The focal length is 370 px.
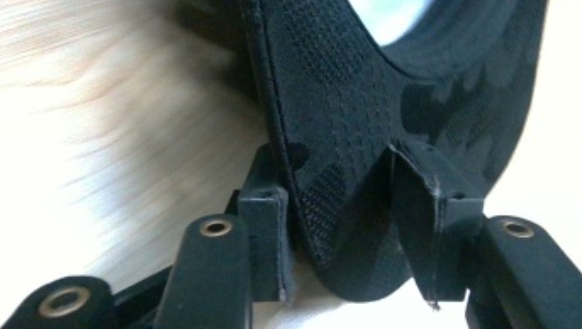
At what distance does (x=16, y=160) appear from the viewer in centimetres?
11.2

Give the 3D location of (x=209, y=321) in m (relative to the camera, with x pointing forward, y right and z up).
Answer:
(0.052, -0.011, -0.022)

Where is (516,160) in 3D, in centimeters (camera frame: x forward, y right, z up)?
(17.9, 11.4, 0.2)

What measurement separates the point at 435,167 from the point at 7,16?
152 millimetres

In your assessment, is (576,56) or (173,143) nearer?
(173,143)

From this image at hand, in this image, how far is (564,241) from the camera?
0.534 ft

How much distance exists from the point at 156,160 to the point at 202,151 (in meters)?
0.015

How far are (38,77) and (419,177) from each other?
0.127 meters

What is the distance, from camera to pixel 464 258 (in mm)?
74

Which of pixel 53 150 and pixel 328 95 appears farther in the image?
pixel 53 150

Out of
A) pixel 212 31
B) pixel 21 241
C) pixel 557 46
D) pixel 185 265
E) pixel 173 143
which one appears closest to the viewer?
pixel 185 265

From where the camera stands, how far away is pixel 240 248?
66 millimetres

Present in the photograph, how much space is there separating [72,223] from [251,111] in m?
0.071

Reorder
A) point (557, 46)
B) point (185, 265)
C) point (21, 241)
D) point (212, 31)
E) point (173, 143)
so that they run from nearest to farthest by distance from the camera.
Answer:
point (185, 265) < point (21, 241) < point (173, 143) < point (212, 31) < point (557, 46)

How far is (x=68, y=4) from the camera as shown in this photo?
0.471ft

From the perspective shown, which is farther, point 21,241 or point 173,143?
point 173,143

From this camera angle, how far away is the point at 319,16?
76 mm

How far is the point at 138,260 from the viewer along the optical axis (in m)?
0.109

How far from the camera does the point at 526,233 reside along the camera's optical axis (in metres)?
0.068

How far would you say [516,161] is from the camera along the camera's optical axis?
179 millimetres

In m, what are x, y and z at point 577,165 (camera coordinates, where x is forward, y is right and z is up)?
(0.193, 0.158, 0.000)

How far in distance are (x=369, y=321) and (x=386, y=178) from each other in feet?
0.177

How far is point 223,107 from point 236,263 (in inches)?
3.56
